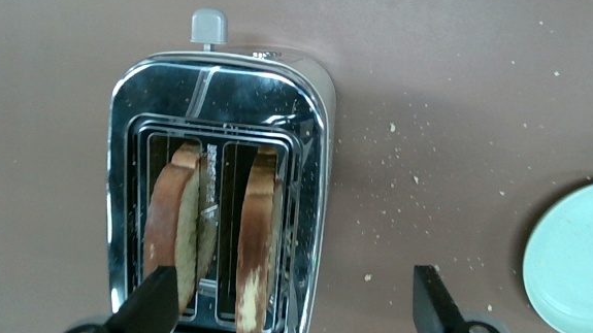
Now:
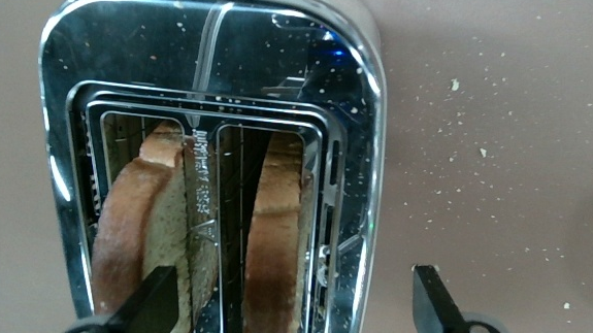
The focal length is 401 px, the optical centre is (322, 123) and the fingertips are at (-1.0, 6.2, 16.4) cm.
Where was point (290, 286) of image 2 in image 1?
[267, 234]
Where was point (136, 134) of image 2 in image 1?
[163, 152]
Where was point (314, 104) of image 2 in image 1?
[283, 130]
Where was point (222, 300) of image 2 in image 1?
[218, 267]
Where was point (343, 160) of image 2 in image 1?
[301, 165]
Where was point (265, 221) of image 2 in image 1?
[252, 198]
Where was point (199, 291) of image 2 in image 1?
[203, 259]
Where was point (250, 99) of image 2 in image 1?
[244, 126]
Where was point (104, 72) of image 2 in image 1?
[155, 108]
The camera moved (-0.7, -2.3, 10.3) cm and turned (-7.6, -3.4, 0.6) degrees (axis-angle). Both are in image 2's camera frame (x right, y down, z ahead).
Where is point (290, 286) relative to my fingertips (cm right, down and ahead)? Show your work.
Match in image 1: (267, 234)
Lens distortion: small
Corrected for the turn = (267, 234) rotated by (7.6, 3.4, -0.6) degrees = (293, 178)
Disparity in y = 178 − 286 = -108 px
Pixels from centre = 178 − 123 = 55 px
Depth = (focal length × move down − pixels from centre × move ahead) / disparity = (401 × (-2.3) − 55 × 10.3) / (-108) = (-922.3 − 566.5) / (-108) = -1488.8 / (-108) = 13.8 cm
Right of the camera = (x − centre x) × depth / focal length = (290 − 322) × 13.8 / 401 = -1.1 cm
Down from the camera = (y − centre y) × depth / focal length = (286 − 123) × 13.8 / 401 = 5.6 cm
Offset = (right, down, depth) − fingertips = (-1.1, 5.6, 13.8) − (-1.0, 6.2, 16.4) = (-0.1, -0.6, -2.6) cm
Between the fingers? maybe
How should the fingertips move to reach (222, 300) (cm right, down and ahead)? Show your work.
Match in image 1: (218, 267)
Lens distortion: small
Corrected for the turn = (218, 267) rotated by (7.6, 3.4, -0.6) degrees = (248, 209)
Disparity in y = 209 − 300 = -91 px
Pixels from centre = 209 − 123 = 86 px
Depth = (focal length × move down − pixels from centre × move ahead) / disparity = (401 × (-2.3) − 86 × 10.3) / (-91) = (-922.3 − 885.8) / (-91) = -1808.1 / (-91) = 19.9 cm
Right of the camera = (x − centre x) × depth / focal length = (222 − 322) × 19.9 / 401 = -5.0 cm
Down from the camera = (y − centre y) × depth / focal length = (300 − 123) × 19.9 / 401 = 8.8 cm
Offset = (right, down, depth) − fingertips = (-5.0, 8.8, 19.9) − (-1.0, 6.2, 16.4) = (-4.0, 2.6, 3.5) cm
Between the fingers? no
